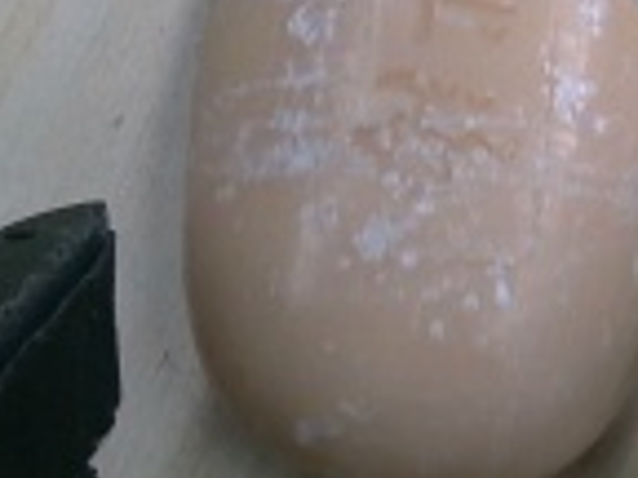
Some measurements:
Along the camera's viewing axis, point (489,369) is 10.1 cm out.
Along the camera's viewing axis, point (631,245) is 10.5 cm out.
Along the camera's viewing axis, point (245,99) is 10.8 cm out.
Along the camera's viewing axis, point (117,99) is 13.6 cm out.
